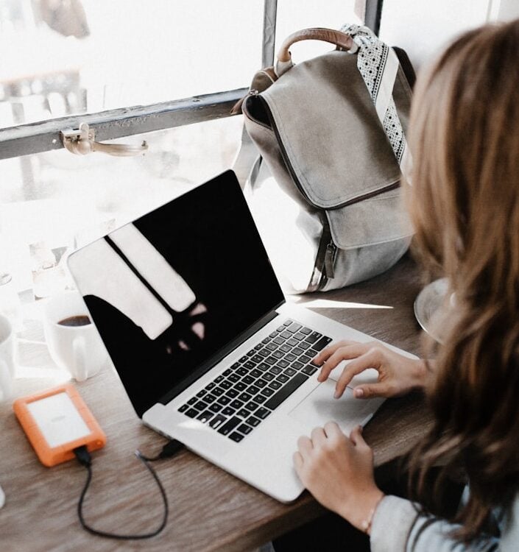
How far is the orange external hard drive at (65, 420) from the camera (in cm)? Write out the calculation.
Opposite edges: (25, 436), (91, 412)
Real size ≈ 8.7 cm
Apparent size = √((91 − 25)² + (436 − 412)²) = 70 px
Focal length ≈ 640 px
Depth = focal length × real size / apparent size = 640 × 8.7 / 70 = 79.5 cm
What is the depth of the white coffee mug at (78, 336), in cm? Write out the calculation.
Opposite edges: (53, 295), (90, 378)
Real size ≈ 12.6 cm
Apparent size = √((90 − 53)² + (378 − 295)²) = 91 px
Depth = focal length × real size / apparent size = 640 × 12.6 / 91 = 88.6 cm
